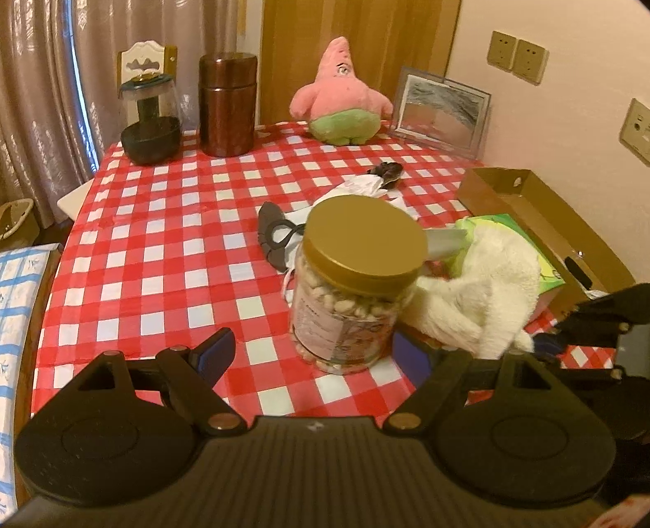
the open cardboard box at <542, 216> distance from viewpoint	52.9 cm
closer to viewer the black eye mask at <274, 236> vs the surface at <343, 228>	the surface at <343, 228>
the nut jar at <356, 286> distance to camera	20.1 cm
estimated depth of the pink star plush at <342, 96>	53.5 cm
